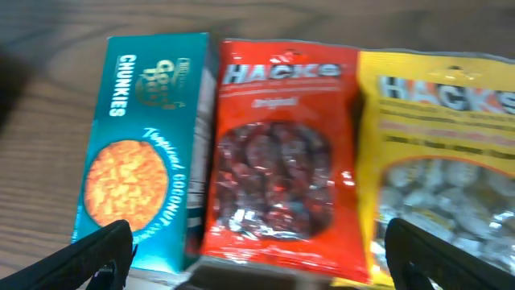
Question: fingertips to the yellow bag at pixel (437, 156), full move in tool frame pls
[cm] No need to be exact. Tell me briefly.
Answer: You'd move 11 cm right, 0 cm up and 7 cm forward.

Question: fingertips to the teal cookie box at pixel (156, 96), full move in tool frame pls
[cm] No need to be exact. Tell me briefly.
Answer: You'd move 7 cm left, 3 cm up and 11 cm forward.

